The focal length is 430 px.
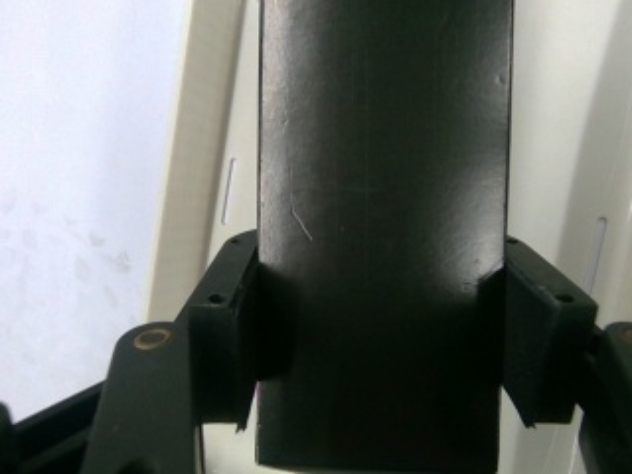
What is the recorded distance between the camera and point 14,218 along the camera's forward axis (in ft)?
0.906

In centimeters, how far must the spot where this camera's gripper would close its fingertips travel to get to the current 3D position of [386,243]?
3.3

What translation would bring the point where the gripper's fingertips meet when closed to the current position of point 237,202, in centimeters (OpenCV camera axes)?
(-5.3, -2.6, 11.5)

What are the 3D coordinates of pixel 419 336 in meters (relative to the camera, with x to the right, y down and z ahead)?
(0.019, 0.019, 0.080)

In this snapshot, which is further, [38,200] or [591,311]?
[38,200]

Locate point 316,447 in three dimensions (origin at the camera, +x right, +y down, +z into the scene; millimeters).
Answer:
(0, 41, 83)

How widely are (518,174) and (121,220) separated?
0.704ft

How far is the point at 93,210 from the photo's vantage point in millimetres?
258

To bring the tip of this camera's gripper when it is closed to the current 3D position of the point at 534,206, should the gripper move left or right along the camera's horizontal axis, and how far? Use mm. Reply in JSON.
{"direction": "right", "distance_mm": 84}

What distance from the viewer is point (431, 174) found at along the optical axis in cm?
7.9

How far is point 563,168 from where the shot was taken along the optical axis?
7.18 inches

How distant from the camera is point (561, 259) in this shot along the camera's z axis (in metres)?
0.185

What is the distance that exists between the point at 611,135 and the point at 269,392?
0.178 meters

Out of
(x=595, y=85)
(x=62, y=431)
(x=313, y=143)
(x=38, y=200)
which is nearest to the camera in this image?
(x=62, y=431)

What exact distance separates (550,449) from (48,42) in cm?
34.9

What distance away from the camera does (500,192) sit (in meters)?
0.079

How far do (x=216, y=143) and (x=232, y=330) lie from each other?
0.569 ft

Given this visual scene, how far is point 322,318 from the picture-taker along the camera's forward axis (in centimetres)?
8.2

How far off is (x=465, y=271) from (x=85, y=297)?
0.826ft

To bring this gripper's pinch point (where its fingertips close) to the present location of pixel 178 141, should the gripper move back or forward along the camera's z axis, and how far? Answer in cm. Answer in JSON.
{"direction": "forward", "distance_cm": 8.8}

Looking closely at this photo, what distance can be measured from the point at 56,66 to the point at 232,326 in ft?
0.870

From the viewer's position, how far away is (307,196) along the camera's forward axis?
0.270ft

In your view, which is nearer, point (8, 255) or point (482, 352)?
point (482, 352)

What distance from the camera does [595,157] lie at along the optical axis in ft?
0.586

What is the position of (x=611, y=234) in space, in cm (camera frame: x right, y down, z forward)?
(12.5, -0.1, 17.8)

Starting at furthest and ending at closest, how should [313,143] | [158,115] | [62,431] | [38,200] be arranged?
[38,200]
[158,115]
[313,143]
[62,431]

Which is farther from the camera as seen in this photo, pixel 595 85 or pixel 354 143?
pixel 595 85
